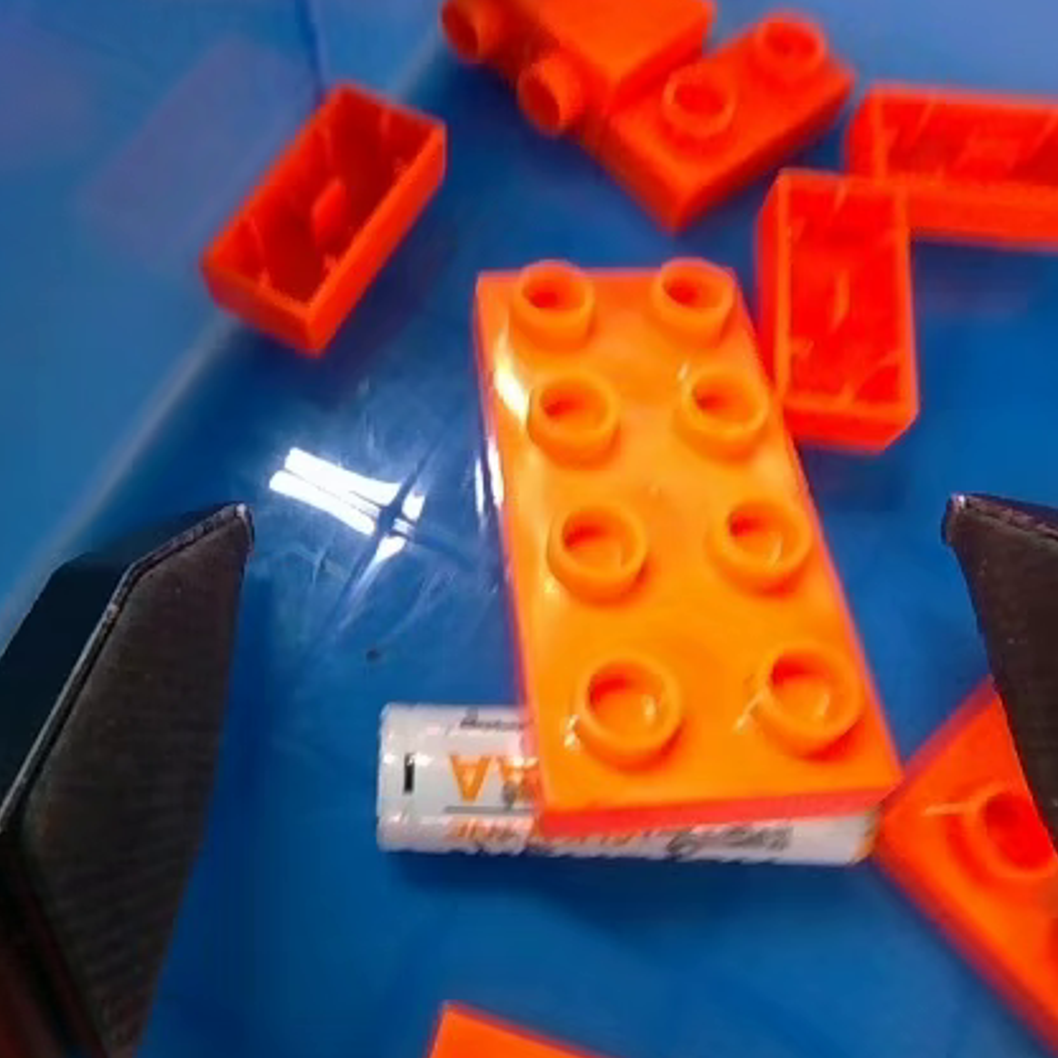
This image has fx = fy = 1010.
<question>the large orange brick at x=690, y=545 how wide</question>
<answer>Approximately 32 mm.</answer>
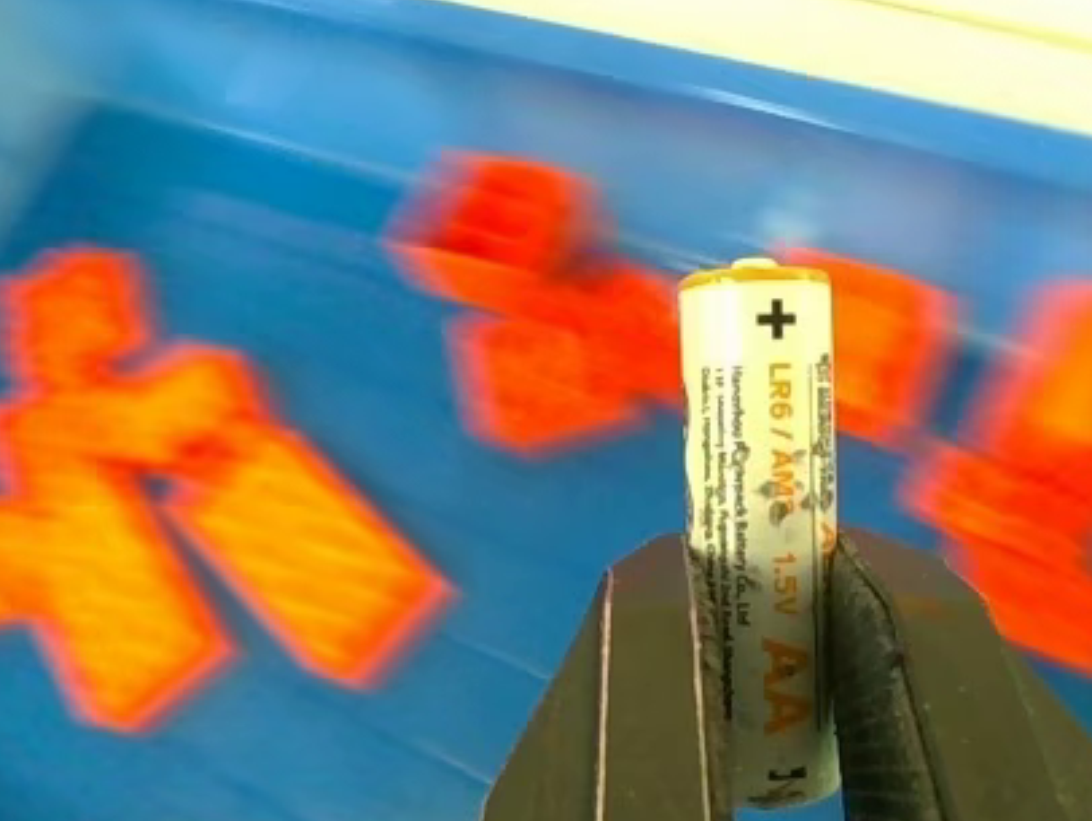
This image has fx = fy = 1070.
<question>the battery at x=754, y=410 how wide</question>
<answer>Approximately 12 mm.</answer>
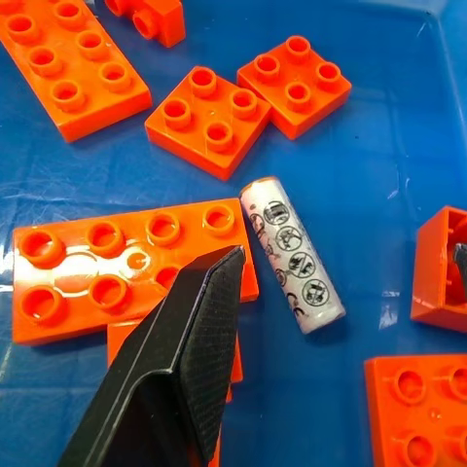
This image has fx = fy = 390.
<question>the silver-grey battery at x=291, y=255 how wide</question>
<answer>Approximately 14 mm.</answer>
